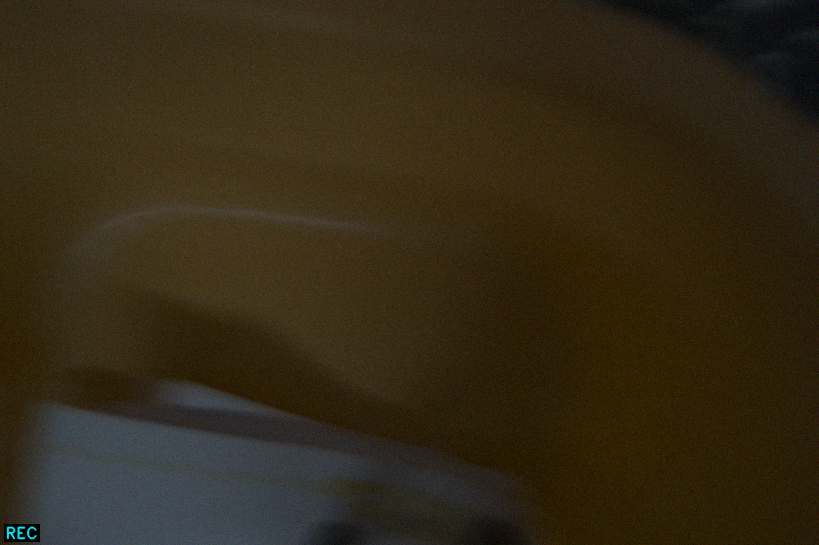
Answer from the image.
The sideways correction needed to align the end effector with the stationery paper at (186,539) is 2.3 inches to the left.
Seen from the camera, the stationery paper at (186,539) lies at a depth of 3.7 inches.
